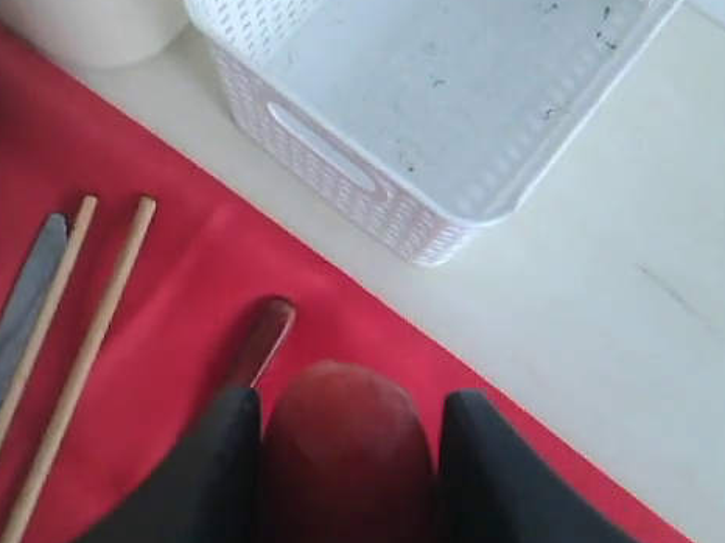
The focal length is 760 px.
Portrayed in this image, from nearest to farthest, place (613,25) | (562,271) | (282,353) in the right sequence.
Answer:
(282,353) → (562,271) → (613,25)

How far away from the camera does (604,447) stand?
334 mm

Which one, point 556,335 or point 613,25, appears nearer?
point 556,335

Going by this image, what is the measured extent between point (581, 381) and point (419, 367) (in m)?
0.07

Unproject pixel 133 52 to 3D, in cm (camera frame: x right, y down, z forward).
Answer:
(-10.4, -9.9, 34.2)

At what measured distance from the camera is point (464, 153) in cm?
36.0

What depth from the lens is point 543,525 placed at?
7.7cm

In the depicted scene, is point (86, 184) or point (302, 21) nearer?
point (86, 184)

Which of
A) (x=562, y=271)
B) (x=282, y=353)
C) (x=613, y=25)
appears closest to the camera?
(x=282, y=353)

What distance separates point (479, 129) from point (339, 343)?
0.12m

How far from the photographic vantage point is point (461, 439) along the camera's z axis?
0.10 m

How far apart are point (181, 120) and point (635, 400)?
23.9 cm

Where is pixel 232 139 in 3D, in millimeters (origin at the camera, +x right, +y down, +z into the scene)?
(-61, -62, 354)

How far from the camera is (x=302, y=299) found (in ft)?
1.07

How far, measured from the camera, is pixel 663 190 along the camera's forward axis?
368 millimetres

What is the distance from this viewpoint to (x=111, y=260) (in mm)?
327

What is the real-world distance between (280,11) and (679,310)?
22.4cm

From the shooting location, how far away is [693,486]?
333 mm

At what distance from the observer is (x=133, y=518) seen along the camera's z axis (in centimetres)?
7.7

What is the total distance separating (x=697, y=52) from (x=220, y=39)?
252 mm

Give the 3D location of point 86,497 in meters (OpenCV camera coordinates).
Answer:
(-0.108, 0.088, 0.305)

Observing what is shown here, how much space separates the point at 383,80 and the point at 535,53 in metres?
0.08

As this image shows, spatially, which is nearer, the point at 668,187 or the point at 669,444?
the point at 669,444
